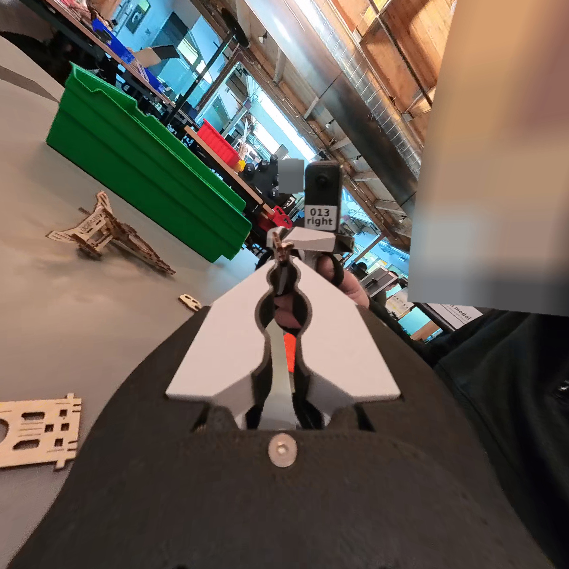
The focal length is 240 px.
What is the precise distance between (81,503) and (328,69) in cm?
477.1

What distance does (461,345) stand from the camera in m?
0.29

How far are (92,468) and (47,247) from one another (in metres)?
0.23

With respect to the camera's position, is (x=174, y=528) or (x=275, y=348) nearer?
(x=174, y=528)

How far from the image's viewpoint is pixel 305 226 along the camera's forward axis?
308 millimetres

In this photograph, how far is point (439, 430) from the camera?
0.184ft

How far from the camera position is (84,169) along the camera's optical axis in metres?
0.33

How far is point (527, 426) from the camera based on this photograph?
16.0cm

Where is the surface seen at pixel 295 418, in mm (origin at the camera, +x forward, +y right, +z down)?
(296, 14, 166)

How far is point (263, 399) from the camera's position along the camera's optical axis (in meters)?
0.08

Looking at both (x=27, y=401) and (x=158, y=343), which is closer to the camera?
(x=27, y=401)

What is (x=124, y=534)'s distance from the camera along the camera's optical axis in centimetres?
3.9

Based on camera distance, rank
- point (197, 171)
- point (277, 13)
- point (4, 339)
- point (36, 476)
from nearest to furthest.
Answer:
point (36, 476) → point (4, 339) → point (197, 171) → point (277, 13)

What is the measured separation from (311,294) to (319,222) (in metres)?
0.22

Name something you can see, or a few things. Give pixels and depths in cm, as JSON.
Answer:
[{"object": "small plate", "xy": [190, 302], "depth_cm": 28.5}, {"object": "grey table", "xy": [61, 338], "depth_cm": 15.6}, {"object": "green bin", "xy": [138, 172], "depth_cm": 33.9}, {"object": "half-built wooden assembly", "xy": [101, 233], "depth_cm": 23.5}, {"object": "flat wooden sheet", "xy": [37, 431], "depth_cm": 11.4}]

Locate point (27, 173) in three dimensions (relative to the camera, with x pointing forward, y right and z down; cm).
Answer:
(24.4, -26.3, -11.4)

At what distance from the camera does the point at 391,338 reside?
0.264 ft

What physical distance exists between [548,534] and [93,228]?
0.37 metres
